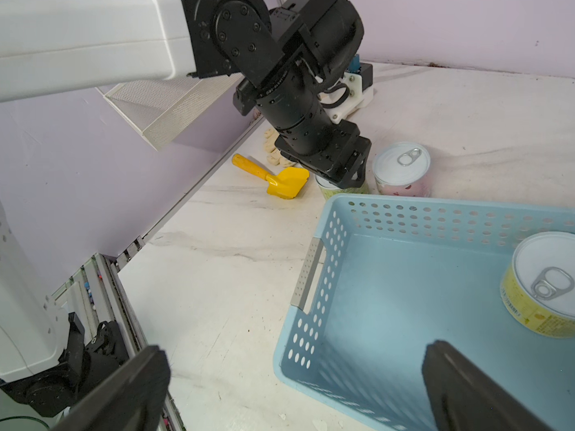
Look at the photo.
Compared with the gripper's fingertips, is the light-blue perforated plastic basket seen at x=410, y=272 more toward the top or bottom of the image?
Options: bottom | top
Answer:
top
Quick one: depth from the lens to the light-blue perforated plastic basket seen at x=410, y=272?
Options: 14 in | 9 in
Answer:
14 in
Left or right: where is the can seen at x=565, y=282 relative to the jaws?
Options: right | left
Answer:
right
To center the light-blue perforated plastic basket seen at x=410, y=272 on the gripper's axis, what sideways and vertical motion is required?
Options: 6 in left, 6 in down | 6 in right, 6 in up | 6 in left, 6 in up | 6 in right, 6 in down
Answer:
6 in right, 6 in down
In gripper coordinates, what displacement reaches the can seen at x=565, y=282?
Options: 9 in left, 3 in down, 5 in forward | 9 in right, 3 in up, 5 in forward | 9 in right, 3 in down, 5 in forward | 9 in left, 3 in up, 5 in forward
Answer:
9 in right, 3 in down, 5 in forward
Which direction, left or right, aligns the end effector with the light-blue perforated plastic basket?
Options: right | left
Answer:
right
